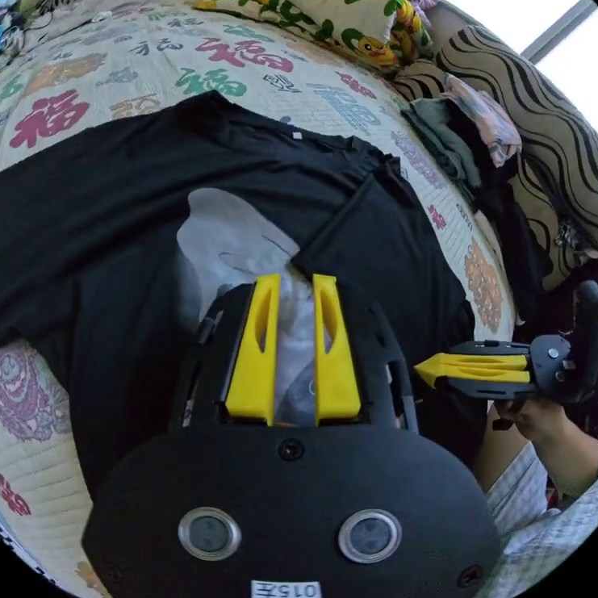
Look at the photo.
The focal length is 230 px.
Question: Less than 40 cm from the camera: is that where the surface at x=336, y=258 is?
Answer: Yes.

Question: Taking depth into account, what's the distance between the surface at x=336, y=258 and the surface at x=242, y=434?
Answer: 17.4 cm.

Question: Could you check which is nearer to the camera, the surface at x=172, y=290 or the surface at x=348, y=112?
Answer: The surface at x=172, y=290.

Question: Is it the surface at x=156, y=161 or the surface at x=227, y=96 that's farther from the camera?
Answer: The surface at x=227, y=96.

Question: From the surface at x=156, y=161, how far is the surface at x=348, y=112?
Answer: 35.4 cm.

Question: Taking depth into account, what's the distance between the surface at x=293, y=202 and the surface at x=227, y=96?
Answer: 19.5 cm.

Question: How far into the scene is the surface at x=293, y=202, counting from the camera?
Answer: 20.6 cm.

